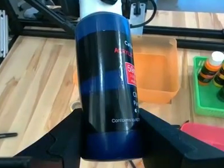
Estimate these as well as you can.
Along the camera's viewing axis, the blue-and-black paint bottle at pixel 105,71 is 0.095 meters out.
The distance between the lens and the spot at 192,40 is 0.592 meters.
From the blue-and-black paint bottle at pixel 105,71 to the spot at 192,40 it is 0.569 meters.
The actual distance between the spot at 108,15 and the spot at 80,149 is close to 0.072 meters.
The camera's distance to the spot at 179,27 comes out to 0.634 meters.
